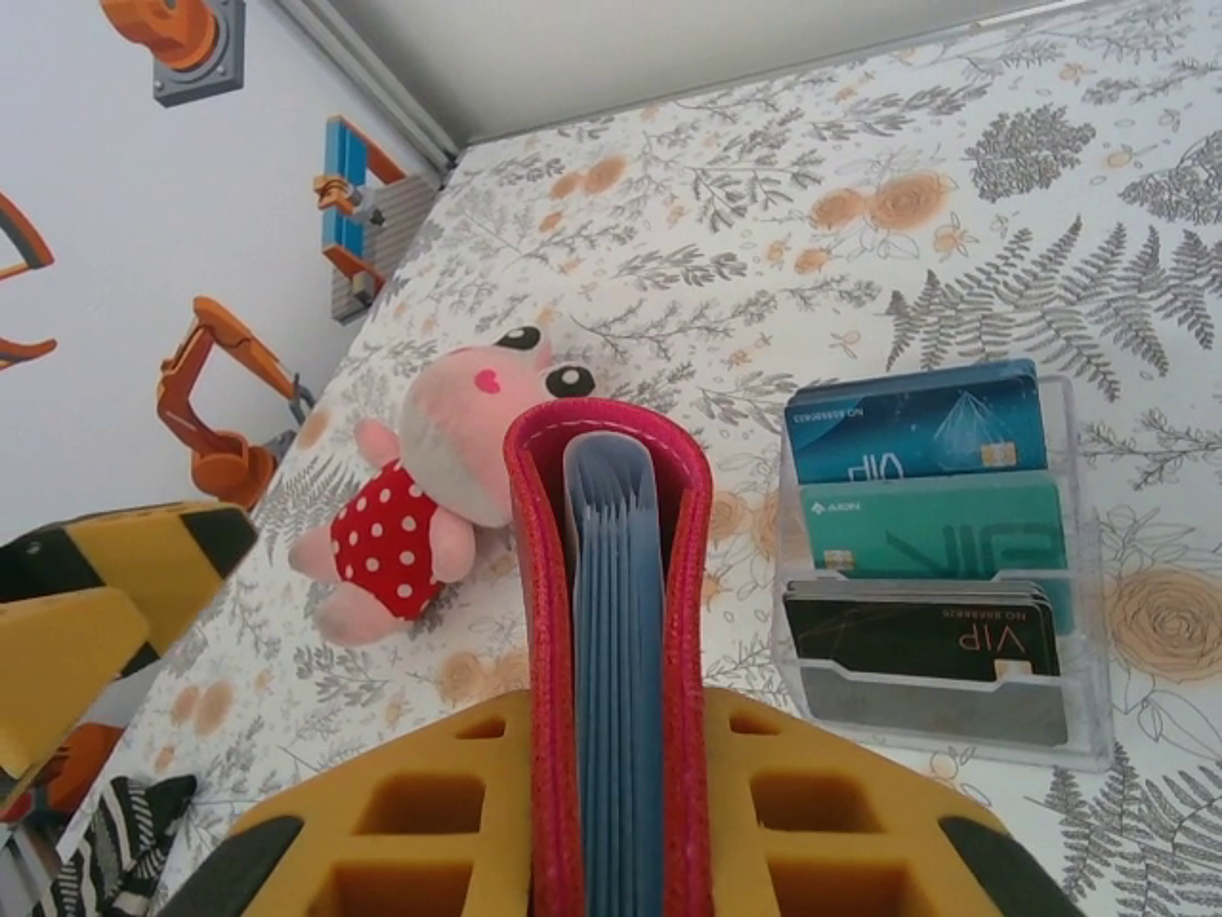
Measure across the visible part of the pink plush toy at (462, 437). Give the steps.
True size ~ 21.0 cm
Edge pixels: (317, 617), (544, 336)
Apparent size = sqrt((544 - 317)**2 + (617 - 336)**2) = 361 px
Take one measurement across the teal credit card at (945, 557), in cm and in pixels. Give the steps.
True size ~ 8.5 cm
Edge pixels: (816, 565), (1064, 551)
Apparent size = sqrt((1064 - 816)**2 + (565 - 551)**2) = 248 px
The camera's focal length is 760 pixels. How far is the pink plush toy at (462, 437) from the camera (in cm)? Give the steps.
Depth = focal length * true size / apparent size = 760 * 21.0 / 361 = 44.2 cm
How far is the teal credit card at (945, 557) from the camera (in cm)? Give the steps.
Depth = focal length * true size / apparent size = 760 * 8.5 / 248 = 26.0 cm
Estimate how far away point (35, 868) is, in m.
0.571
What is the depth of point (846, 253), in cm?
41.7
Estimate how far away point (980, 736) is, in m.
0.263
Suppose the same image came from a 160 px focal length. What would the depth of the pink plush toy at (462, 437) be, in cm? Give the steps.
Depth = focal length * true size / apparent size = 160 * 21.0 / 361 = 9.3 cm
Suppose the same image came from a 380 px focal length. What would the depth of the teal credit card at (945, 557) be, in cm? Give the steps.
Depth = focal length * true size / apparent size = 380 * 8.5 / 248 = 13.0 cm
